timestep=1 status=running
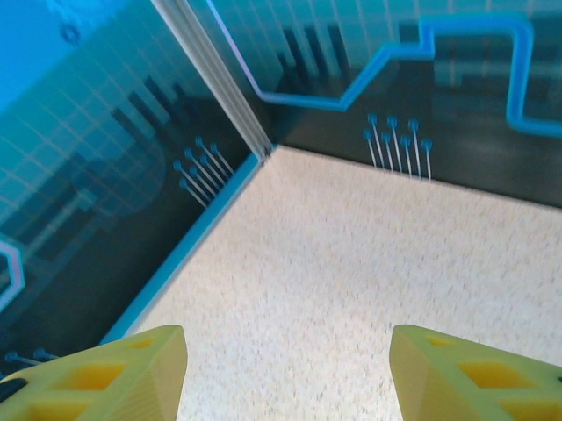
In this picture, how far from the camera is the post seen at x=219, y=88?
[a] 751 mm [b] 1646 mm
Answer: a
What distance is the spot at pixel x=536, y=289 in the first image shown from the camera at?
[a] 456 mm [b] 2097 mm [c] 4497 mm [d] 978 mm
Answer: a
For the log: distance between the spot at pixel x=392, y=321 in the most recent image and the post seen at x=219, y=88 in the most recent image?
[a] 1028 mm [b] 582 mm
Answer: b
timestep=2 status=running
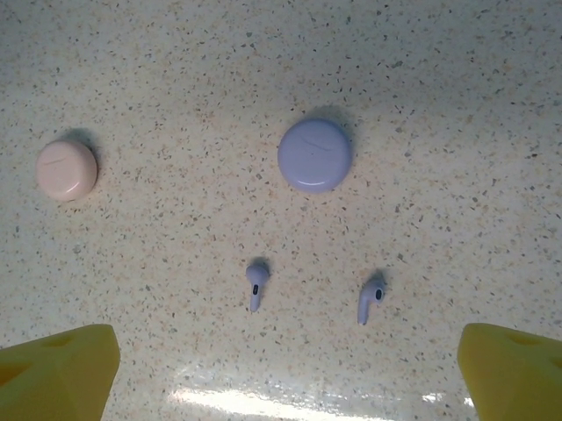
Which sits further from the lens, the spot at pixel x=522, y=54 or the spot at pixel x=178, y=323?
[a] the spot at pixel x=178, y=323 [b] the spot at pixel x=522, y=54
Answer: a
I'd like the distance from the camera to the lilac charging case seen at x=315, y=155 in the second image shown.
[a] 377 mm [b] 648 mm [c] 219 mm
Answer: c
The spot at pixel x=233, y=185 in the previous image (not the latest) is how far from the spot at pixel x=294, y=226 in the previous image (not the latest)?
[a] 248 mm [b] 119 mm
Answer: a
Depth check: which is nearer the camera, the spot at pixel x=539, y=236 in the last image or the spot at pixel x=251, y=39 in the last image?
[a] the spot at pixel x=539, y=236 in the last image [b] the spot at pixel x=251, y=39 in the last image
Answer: a
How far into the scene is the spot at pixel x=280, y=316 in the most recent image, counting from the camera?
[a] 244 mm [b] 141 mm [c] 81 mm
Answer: a
